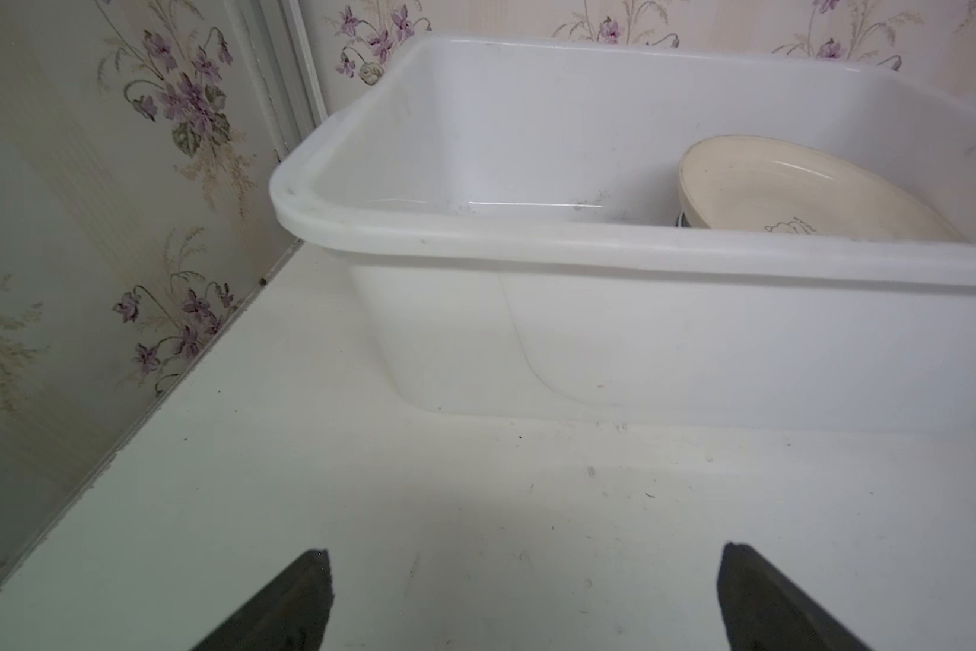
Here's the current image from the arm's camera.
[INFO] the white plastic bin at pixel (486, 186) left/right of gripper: Left.
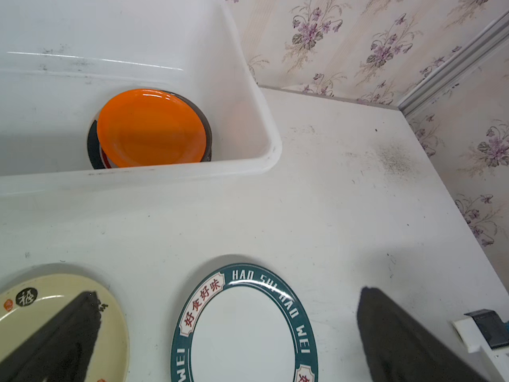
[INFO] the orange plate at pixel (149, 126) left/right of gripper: Left.
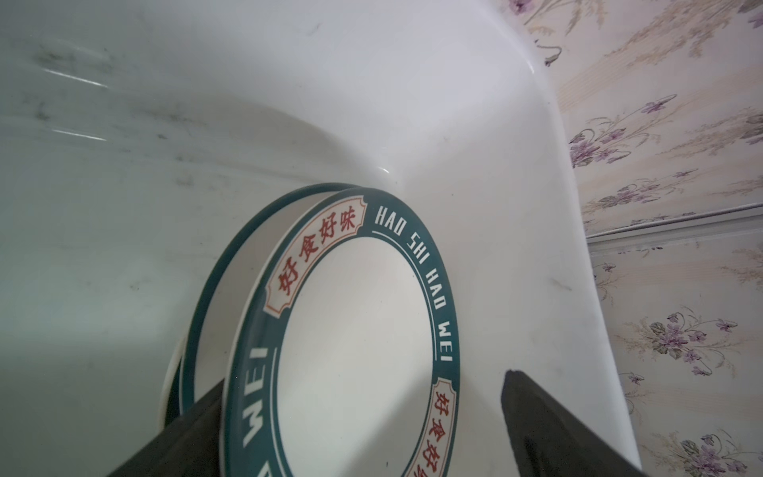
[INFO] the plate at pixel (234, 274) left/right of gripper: Left.
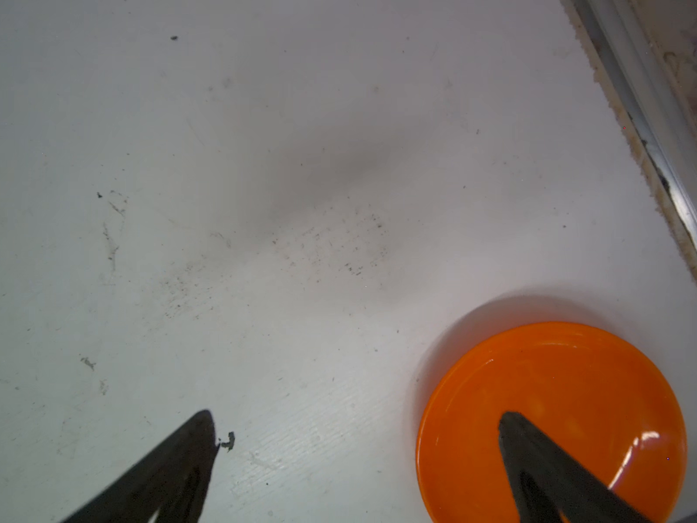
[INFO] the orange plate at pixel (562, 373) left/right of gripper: Right.
